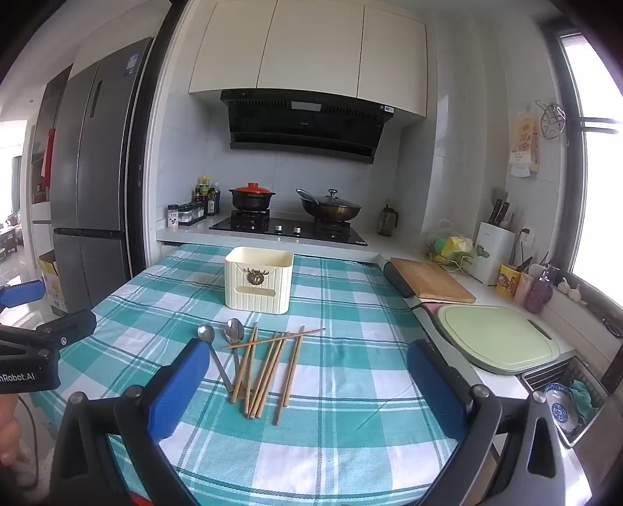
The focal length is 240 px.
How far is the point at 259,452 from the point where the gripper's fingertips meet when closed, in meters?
0.242

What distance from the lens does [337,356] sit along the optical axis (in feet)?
1.502

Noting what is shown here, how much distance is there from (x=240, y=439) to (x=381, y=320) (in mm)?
460

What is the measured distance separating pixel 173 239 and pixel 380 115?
1.199m

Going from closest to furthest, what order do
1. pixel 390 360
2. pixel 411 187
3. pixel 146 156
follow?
1. pixel 390 360
2. pixel 146 156
3. pixel 411 187

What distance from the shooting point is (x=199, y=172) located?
132.5 centimetres

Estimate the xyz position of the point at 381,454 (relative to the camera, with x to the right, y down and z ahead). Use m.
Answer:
(0.105, 0.260, 0.249)

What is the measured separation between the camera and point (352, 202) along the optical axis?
1494 millimetres

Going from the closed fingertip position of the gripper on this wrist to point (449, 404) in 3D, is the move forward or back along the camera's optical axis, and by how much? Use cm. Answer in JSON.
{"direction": "back", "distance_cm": 6.3}

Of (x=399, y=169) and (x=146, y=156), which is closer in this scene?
(x=146, y=156)

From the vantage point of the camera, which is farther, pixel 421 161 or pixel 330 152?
pixel 330 152

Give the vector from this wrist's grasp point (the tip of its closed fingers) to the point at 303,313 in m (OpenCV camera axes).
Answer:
(-0.010, 0.075, 0.474)

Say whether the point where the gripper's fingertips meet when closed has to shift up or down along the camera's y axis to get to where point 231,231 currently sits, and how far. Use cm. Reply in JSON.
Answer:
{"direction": "up", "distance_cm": 21.0}

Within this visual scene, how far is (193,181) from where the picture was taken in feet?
4.184

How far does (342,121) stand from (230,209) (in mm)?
900

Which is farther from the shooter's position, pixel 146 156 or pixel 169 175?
pixel 169 175

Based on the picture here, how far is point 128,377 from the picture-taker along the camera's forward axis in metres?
0.298

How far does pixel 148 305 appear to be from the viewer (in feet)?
1.689

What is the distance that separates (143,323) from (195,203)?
91.6 cm

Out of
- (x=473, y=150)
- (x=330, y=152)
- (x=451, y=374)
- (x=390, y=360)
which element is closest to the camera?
(x=451, y=374)

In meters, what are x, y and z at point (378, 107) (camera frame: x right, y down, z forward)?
(0.359, -0.813, 0.965)

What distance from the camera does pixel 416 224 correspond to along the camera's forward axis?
3.669 ft

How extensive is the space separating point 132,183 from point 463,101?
65.39 inches

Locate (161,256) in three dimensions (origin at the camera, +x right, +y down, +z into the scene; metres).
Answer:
(-0.711, -0.063, 1.019)

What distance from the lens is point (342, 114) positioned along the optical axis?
110.7 centimetres

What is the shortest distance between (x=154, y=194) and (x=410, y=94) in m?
1.363

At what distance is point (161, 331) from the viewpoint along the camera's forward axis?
17.35 inches
